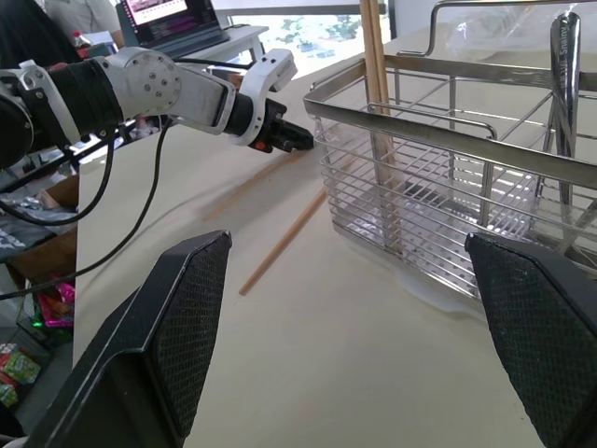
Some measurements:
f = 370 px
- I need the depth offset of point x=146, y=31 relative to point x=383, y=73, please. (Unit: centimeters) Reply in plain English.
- Just about 106.8 cm.
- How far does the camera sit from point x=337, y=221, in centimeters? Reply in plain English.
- Somewhere near 35.0 cm.
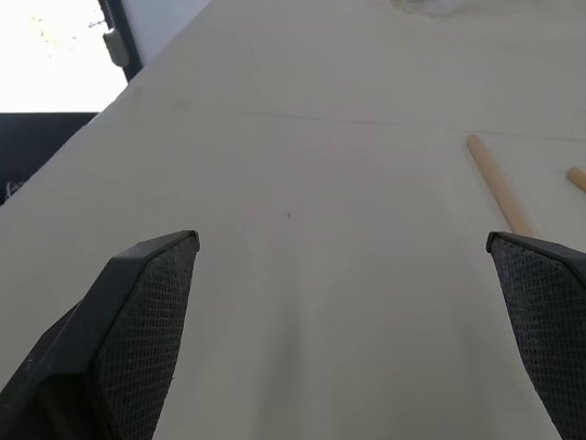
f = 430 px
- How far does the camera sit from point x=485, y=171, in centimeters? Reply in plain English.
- Somewhere near 25.6 cm.
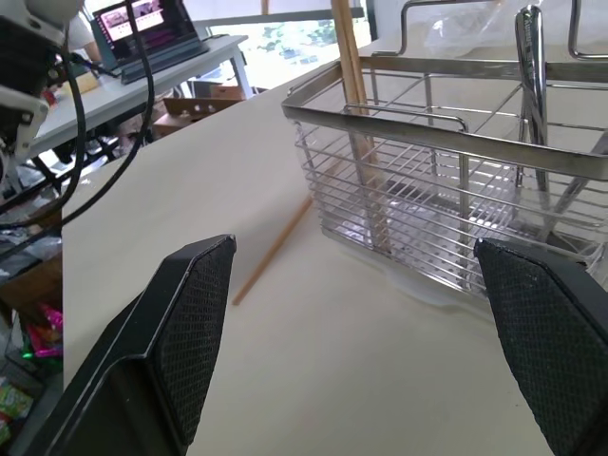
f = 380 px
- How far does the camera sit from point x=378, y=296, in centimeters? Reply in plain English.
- Somewhere near 28.8 cm.
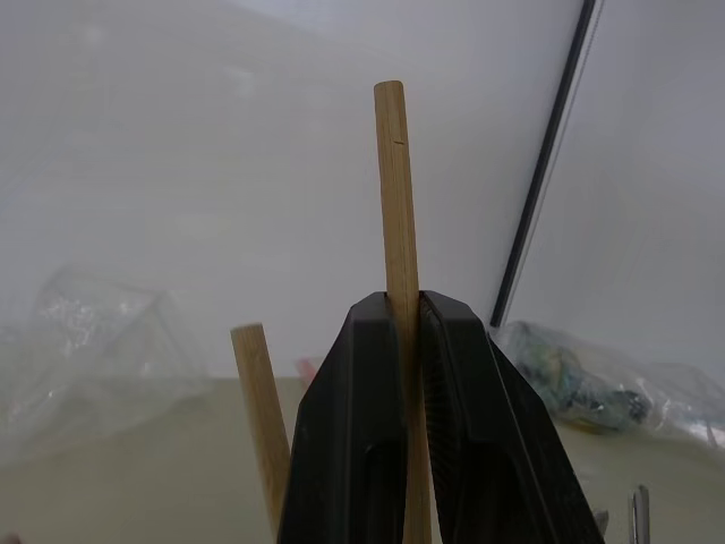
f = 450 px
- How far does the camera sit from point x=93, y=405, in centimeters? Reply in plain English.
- Somewhere near 40.5 cm.
